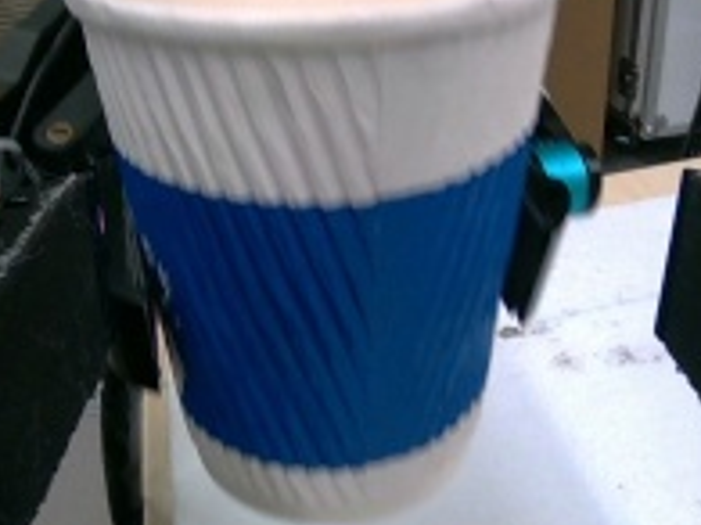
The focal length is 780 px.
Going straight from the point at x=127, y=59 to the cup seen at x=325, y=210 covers 1.2 inches.
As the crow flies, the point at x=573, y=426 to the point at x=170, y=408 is 9.3 inches.
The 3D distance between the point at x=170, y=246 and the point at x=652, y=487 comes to 13.9 inches.
